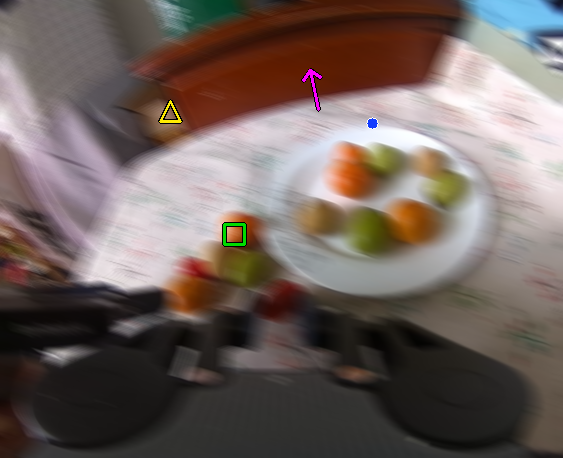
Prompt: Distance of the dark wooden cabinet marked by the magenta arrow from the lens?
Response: around 31.5 centimetres

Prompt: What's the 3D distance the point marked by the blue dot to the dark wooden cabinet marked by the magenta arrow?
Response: around 12.2 centimetres

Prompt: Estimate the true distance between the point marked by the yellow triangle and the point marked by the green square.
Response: around 42.9 centimetres

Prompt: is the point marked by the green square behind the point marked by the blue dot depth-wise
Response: nope

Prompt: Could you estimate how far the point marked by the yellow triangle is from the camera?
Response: around 48.5 centimetres

